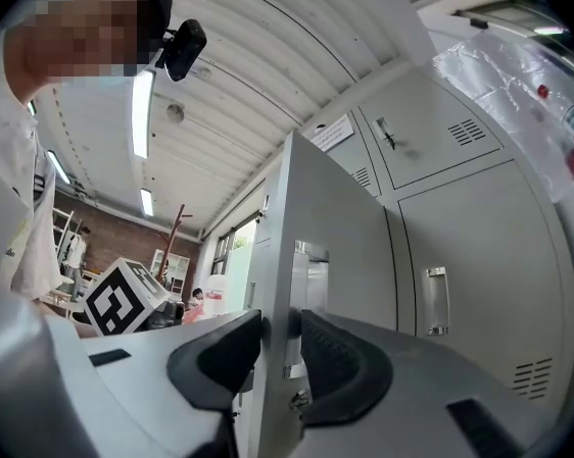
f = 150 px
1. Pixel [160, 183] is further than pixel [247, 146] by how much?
approximately 0.64 m
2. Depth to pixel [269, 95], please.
approximately 1.27 m
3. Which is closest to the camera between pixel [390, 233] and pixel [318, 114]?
pixel [390, 233]
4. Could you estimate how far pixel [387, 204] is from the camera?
approximately 0.30 m
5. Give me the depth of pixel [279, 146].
approximately 1.84 m
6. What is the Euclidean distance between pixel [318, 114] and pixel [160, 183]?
approximately 3.05 m
